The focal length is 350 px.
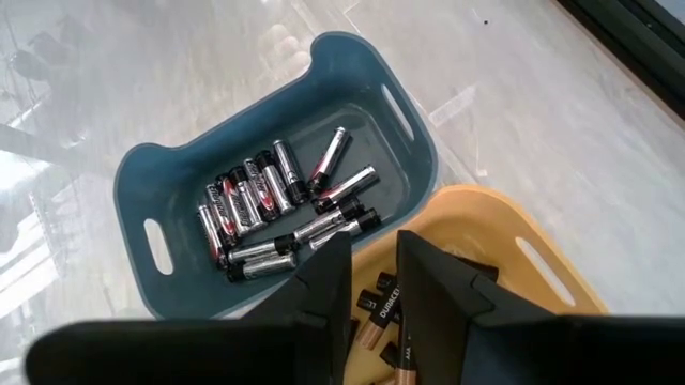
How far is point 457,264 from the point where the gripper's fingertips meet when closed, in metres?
0.035

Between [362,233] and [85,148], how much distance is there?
9.38 inches

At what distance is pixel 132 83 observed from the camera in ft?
0.919

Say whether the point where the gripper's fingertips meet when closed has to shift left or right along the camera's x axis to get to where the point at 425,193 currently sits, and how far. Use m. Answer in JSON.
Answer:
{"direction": "right", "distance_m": 0.025}

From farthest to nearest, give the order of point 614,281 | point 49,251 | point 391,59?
point 49,251 → point 391,59 → point 614,281

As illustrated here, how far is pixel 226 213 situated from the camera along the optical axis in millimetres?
222

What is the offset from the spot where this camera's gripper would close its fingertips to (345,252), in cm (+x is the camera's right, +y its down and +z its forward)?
(-0.9, -0.3, -2.2)

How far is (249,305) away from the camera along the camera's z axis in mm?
155

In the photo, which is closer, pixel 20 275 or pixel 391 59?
pixel 391 59

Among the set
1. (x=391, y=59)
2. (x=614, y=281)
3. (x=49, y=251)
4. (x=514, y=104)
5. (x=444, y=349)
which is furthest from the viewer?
(x=49, y=251)

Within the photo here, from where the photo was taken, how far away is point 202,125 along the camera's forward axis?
0.834 ft

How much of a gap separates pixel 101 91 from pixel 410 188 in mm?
268

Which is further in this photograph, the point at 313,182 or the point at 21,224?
the point at 21,224

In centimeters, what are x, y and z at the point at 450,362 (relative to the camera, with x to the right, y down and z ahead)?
(2.2, 3.3, 6.7)

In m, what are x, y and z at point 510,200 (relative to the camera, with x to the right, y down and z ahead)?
(0.068, 0.003, 0.137)

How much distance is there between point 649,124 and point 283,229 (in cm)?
21.5

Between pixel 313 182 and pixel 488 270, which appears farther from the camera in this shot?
pixel 313 182

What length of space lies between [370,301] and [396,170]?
7.7 cm

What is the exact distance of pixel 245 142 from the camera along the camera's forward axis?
221 mm

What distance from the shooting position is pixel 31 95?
30.4cm

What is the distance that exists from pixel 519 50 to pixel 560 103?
4.2cm

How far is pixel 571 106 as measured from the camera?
0.199 m

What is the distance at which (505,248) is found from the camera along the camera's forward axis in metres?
0.168

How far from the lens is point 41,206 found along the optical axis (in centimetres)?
27.2

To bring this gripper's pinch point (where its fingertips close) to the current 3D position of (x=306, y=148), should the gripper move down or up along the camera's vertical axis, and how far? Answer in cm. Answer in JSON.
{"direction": "up", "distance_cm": 4.7}

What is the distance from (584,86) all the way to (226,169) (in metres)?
0.225

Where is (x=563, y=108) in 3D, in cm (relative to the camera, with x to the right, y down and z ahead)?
(13.0, -4.9, 19.9)
